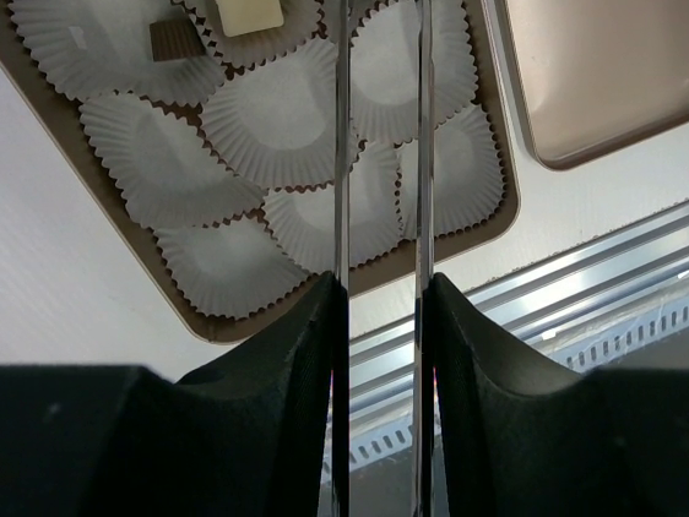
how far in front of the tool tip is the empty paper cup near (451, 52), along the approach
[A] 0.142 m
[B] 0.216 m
A
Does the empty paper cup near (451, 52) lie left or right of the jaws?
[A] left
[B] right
B
